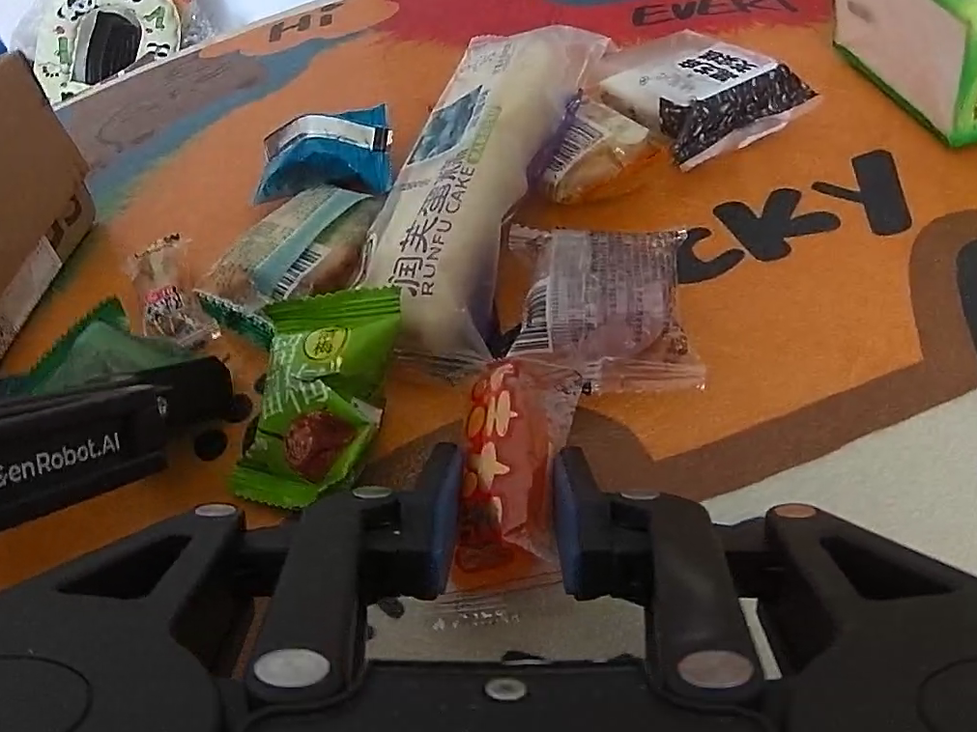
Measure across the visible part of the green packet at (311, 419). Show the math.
Actual size ≈ 5.9 cm
Endpoints: (296, 508), (335, 292)
Apparent size = sqrt((335 - 296)^2 + (508 - 292)^2) = 219 px
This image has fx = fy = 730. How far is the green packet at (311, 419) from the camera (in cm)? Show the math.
Distance from the camera = focal length * actual size / apparent size = 730 * 5.9 / 219 = 19.7 cm
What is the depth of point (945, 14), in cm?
20.6
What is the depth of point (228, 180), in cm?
32.7
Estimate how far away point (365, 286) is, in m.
0.199
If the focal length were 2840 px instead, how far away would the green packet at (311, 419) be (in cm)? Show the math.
Distance from the camera = focal length * actual size / apparent size = 2840 * 5.9 / 219 = 76.5 cm
